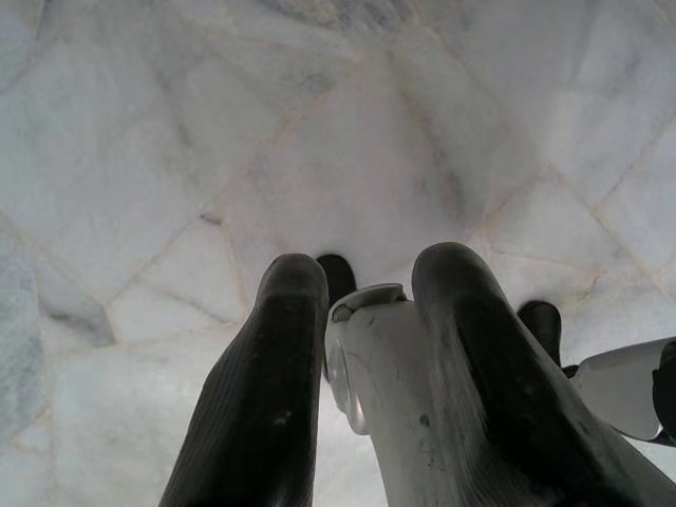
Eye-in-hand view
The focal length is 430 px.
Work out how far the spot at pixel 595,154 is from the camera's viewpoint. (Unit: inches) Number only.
26
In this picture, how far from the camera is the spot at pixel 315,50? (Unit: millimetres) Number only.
631
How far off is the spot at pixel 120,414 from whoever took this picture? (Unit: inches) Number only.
25
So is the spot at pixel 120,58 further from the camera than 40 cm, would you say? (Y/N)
Y
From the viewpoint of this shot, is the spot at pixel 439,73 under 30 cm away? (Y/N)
N
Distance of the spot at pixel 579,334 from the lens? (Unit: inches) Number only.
26
